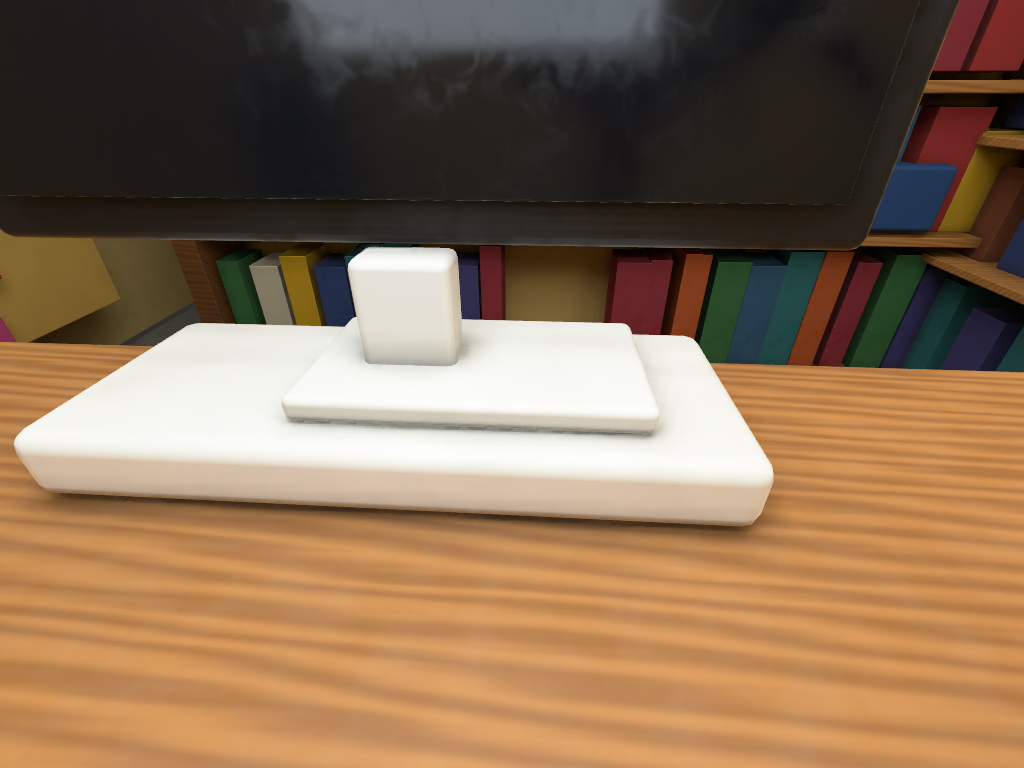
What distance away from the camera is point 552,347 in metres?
0.524

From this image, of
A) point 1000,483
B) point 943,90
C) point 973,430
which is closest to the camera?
point 1000,483

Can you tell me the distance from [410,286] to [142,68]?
274 millimetres

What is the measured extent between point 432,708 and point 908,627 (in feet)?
1.197

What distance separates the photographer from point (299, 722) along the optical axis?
0.305 metres

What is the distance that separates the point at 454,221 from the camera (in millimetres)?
458

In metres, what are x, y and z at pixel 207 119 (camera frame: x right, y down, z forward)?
(-0.263, -0.228, 0.401)

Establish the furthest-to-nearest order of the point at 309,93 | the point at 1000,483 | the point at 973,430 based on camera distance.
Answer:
the point at 973,430 → the point at 1000,483 → the point at 309,93

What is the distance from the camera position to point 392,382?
460 millimetres

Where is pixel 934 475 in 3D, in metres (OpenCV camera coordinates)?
(0.459, 0.099, 0.504)

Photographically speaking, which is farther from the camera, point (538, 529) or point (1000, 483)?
point (1000, 483)

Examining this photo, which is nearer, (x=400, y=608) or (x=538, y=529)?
(x=400, y=608)

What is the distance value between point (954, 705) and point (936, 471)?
28.5cm

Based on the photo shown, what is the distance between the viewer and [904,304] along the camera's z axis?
6.196ft

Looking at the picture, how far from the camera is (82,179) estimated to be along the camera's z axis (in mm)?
434

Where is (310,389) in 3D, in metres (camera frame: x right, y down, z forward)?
(-0.195, 0.005, 0.449)

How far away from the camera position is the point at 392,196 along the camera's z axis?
1.391ft

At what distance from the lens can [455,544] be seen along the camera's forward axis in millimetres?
427

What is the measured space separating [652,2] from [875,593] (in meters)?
0.497

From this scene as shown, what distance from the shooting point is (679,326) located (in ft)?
6.570

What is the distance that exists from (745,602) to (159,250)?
330.5cm
